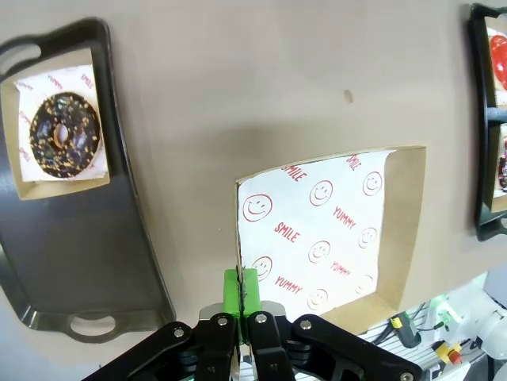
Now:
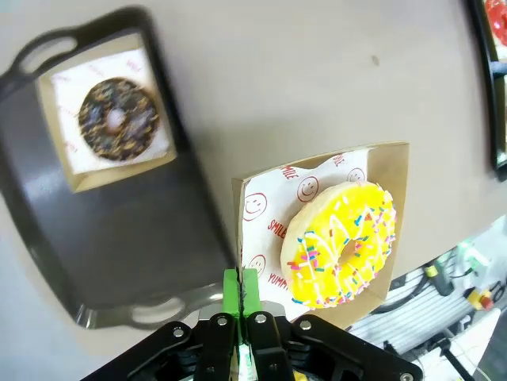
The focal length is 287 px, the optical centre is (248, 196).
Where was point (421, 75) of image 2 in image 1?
[402, 118]
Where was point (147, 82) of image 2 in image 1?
[96, 99]
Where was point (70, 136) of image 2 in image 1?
[24, 144]
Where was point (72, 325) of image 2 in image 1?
[17, 321]
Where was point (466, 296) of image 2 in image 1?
[434, 348]
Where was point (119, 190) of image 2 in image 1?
[64, 203]
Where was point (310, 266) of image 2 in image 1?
hidden
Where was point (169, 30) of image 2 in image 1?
[127, 46]
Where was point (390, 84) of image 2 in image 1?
[363, 125]
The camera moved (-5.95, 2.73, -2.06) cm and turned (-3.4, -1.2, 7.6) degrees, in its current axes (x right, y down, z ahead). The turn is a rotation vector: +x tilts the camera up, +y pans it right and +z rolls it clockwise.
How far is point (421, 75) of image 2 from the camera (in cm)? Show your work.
Same point in image 1: (402, 118)
Lens distortion: too large to triangulate
Estimated depth ≈ 34.0 cm
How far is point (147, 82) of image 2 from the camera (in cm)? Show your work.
Same point in image 1: (96, 99)
Lens distortion: too large to triangulate
Estimated depth ≈ 27.3 cm
